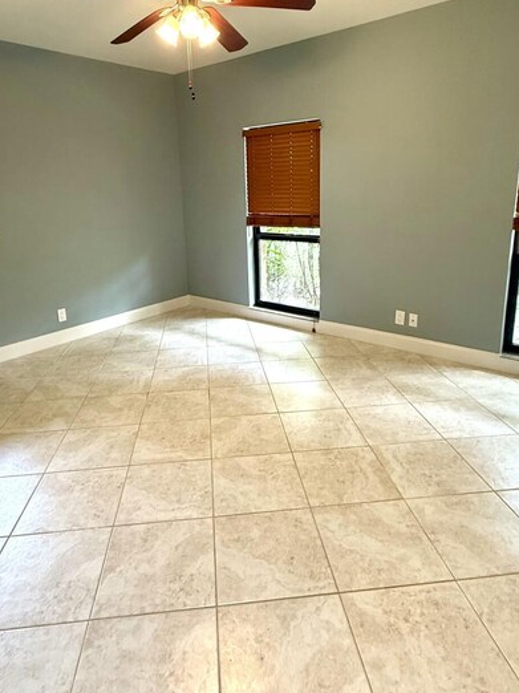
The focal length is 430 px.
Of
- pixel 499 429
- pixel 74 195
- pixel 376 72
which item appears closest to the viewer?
pixel 499 429

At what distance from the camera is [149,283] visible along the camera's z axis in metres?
4.65

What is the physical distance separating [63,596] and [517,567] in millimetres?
1658

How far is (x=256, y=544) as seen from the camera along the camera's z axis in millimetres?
1848

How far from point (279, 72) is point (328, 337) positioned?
242 cm

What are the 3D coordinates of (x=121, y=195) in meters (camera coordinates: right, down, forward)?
(-1.39, -1.55, 4.12)

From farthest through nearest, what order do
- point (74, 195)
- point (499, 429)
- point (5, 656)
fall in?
point (74, 195)
point (499, 429)
point (5, 656)

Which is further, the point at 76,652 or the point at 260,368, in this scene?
the point at 260,368

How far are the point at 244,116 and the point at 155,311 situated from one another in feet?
7.46

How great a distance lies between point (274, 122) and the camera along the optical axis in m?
3.73

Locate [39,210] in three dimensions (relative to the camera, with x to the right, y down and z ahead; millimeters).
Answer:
(-1927, -1219, 3572)

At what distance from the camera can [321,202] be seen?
368cm

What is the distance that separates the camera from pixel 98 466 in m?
2.33

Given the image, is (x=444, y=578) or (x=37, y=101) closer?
(x=444, y=578)

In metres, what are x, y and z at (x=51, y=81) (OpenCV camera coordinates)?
(-1.78, -2.28, 3.35)

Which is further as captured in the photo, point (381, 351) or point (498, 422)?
point (381, 351)

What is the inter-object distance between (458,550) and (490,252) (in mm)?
2100

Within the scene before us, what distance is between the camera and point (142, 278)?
456 cm

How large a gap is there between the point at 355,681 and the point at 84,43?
420 cm

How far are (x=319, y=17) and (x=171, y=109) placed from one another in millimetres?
2034

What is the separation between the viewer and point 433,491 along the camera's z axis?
212 centimetres

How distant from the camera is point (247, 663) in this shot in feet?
4.77

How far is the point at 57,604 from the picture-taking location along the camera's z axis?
163 cm
